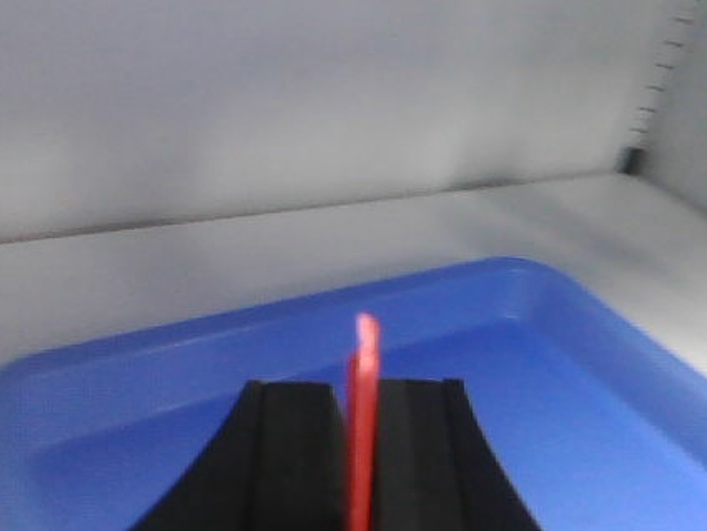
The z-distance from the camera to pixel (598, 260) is 58.6 centimeters.
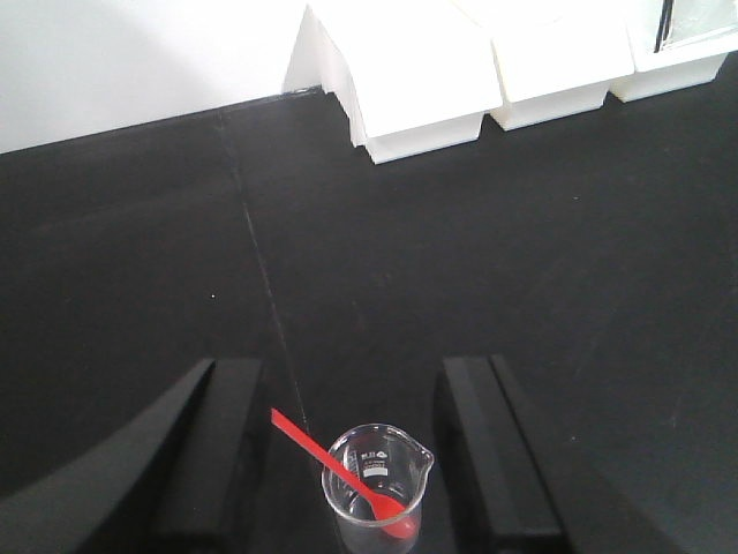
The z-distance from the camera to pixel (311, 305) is 50.4 centimeters.
